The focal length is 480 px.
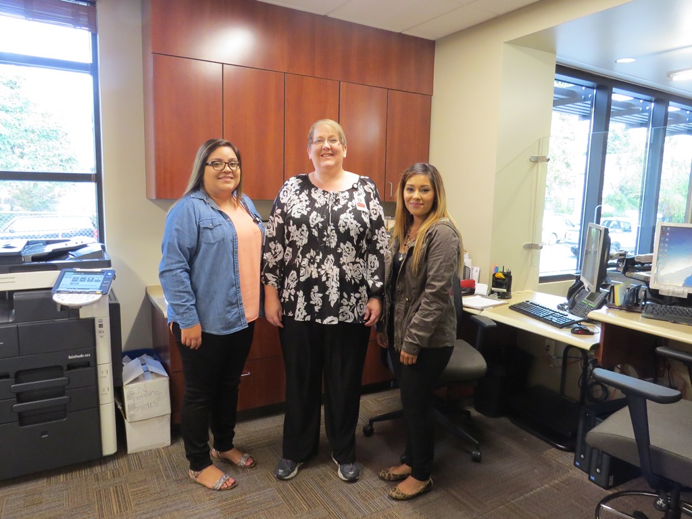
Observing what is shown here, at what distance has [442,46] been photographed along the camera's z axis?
333 centimetres

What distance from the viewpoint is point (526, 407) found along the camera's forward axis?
2812 millimetres

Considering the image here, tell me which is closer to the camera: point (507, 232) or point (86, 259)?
point (86, 259)

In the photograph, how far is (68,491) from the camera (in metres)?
2.07

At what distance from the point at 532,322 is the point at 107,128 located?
2.58m

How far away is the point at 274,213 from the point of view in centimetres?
202

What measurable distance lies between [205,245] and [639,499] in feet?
7.14

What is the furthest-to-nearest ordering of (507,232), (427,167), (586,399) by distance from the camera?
1. (507,232)
2. (586,399)
3. (427,167)

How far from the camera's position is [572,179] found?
364 centimetres

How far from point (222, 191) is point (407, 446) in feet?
4.52

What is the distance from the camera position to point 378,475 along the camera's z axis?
224 cm

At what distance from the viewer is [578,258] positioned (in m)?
3.79

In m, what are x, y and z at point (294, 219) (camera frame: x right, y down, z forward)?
(-0.21, -0.16, 1.97)

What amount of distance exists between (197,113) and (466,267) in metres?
1.90

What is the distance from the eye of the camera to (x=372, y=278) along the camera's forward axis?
2.04m

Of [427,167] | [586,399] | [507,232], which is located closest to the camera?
[427,167]

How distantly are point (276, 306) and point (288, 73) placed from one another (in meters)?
1.56

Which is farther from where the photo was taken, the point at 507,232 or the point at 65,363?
the point at 507,232

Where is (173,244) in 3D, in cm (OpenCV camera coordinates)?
(-67, -6, 185)

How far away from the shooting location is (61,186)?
108 inches

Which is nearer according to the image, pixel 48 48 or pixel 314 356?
pixel 314 356

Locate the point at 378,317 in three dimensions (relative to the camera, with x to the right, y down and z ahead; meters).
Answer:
(0.14, 0.26, 2.08)

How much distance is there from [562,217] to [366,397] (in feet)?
6.66
